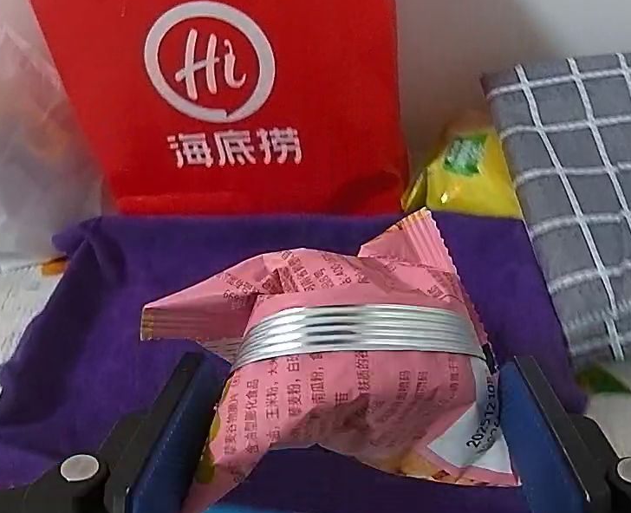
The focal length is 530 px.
The estimated depth of point (547, 451) from the camera is 8 cm.
The distance from the camera to point (315, 85) is 31 cm.
As the crow flies, point (301, 288) to point (478, 229) is 26 cm.
Of the two, point (301, 288) and point (452, 214), the one nearest the camera is point (301, 288).
Point (6, 175) sits 36 cm from the camera.
Relative to the camera, point (124, 390) sits at a depth of 33 cm.
Point (6, 175) lies at a distance from point (452, 214) of about 33 cm.
